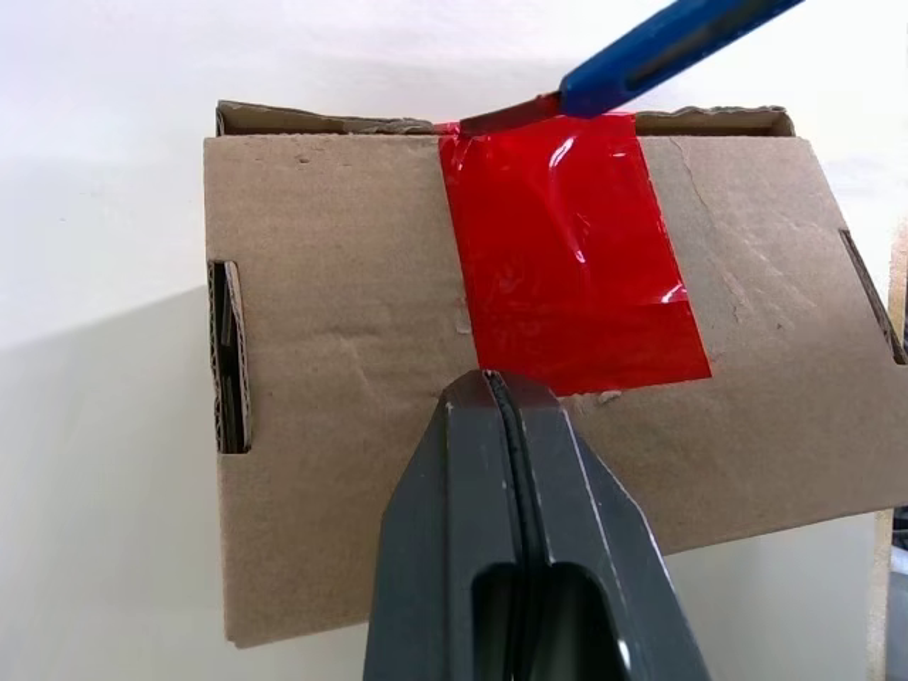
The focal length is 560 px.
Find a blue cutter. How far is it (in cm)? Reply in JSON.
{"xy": [691, 29], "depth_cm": 9.4}
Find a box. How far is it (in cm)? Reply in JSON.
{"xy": [342, 319], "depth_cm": 10.0}
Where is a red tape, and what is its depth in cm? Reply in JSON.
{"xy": [578, 304], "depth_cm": 10.9}
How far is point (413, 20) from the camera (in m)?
0.183
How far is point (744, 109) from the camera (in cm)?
13.8
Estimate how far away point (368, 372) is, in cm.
9.8
